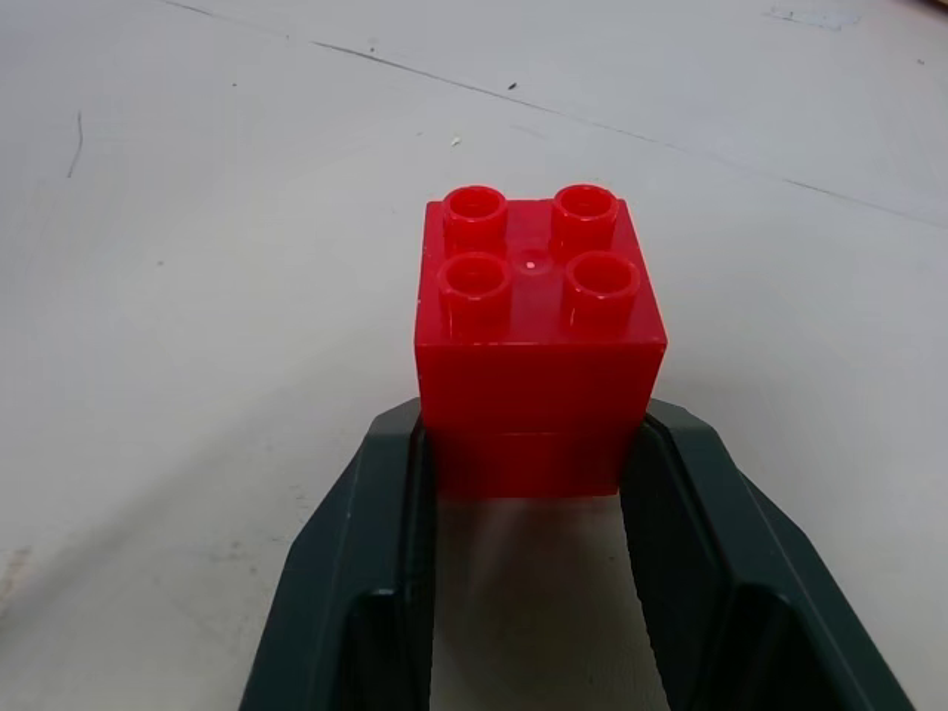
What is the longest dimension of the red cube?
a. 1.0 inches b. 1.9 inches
b. 1.9 inches
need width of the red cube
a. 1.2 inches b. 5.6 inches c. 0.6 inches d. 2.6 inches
a. 1.2 inches
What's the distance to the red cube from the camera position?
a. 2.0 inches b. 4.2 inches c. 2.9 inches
c. 2.9 inches
